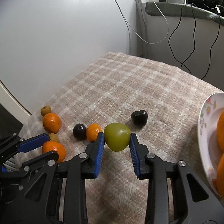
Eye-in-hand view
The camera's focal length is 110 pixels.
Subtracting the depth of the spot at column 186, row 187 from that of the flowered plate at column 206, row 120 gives seven centimetres.
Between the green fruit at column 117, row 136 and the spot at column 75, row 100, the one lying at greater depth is the spot at column 75, row 100.
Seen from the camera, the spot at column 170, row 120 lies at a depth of fifteen centimetres.
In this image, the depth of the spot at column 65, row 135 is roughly eighteen centimetres.
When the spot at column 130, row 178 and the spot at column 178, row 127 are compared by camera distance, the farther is the spot at column 178, row 127.
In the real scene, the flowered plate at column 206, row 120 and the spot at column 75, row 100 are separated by twenty-five centimetres, point to point.
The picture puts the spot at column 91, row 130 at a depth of fifteen centimetres.
